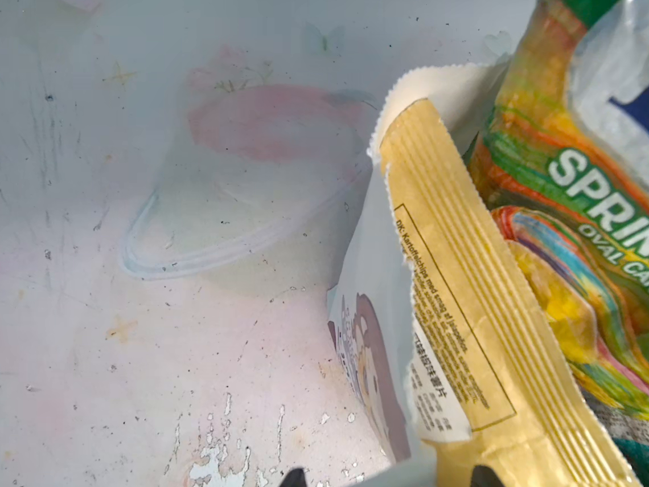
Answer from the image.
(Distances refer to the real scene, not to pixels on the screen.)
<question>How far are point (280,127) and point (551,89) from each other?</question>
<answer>About 32.2 centimetres.</answer>
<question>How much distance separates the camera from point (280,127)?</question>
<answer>About 39.6 centimetres.</answer>
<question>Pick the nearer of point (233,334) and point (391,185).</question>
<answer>Point (391,185).</answer>
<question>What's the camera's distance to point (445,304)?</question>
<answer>About 10.7 centimetres.</answer>
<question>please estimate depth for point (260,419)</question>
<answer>About 33.9 centimetres.</answer>
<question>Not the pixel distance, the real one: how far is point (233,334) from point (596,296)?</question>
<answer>About 29.8 centimetres.</answer>
